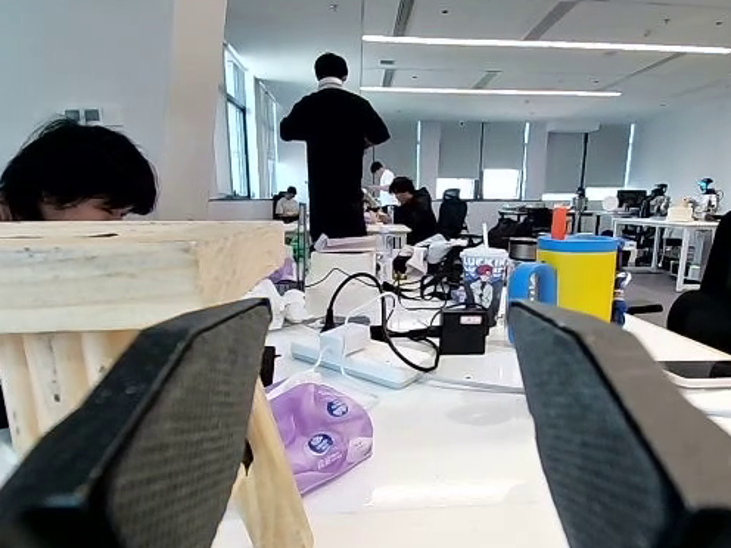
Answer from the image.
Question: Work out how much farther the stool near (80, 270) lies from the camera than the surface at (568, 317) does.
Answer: Approximately 4.0 cm.

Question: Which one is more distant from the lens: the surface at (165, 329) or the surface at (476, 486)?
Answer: I think the surface at (476, 486).

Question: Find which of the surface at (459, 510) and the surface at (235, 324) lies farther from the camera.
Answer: The surface at (459, 510), I'd say.

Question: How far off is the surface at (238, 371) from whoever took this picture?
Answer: It's 8.6 cm away.

